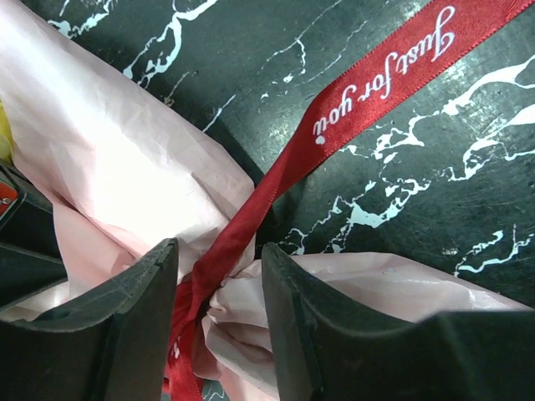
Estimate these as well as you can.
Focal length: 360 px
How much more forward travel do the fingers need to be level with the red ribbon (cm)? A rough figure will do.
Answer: 6
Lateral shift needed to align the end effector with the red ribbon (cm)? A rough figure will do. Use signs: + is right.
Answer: 9
